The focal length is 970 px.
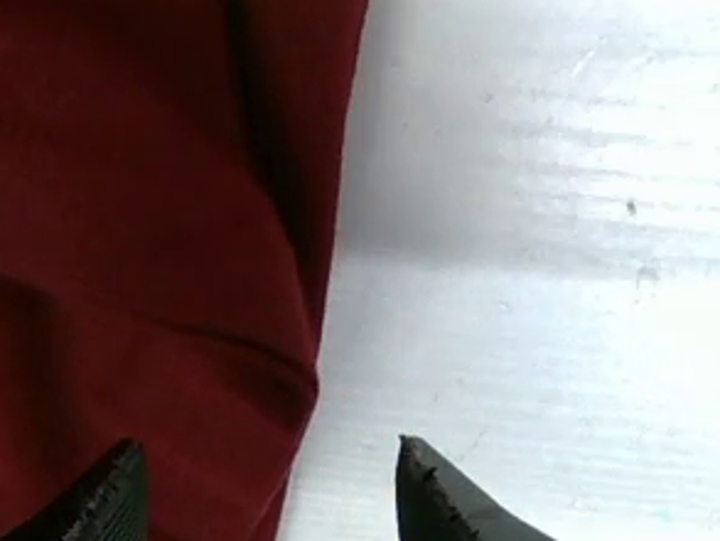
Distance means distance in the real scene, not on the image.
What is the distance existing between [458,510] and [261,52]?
3.18 inches

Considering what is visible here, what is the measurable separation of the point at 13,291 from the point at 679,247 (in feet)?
0.401

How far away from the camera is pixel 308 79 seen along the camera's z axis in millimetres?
158

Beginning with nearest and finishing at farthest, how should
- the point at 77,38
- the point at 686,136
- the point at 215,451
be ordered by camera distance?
1. the point at 77,38
2. the point at 686,136
3. the point at 215,451

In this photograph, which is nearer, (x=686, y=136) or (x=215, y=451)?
(x=686, y=136)

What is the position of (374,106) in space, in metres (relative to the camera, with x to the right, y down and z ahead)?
(0.002, -0.028, 0.168)

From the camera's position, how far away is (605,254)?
0.587ft

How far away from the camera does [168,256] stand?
0.165 meters

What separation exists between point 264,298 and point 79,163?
0.039 metres

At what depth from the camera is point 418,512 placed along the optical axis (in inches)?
5.04

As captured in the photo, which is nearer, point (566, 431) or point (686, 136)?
point (686, 136)

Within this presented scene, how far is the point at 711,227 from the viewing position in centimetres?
17.6

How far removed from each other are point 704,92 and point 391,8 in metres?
0.053

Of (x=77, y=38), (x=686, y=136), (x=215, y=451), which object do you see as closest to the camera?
(x=77, y=38)

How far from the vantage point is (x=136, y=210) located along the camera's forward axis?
0.527ft

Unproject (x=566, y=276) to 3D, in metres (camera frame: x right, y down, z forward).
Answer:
(0.038, 0.001, 0.181)

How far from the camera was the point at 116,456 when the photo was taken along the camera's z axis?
0.452 ft

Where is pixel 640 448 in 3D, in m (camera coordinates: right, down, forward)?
(0.056, 0.036, 0.198)

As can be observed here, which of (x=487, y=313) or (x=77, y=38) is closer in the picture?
(x=77, y=38)

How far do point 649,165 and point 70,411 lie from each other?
11.9cm

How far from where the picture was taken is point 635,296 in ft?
0.598

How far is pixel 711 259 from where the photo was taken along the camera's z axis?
0.179 metres

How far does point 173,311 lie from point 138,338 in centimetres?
1.6
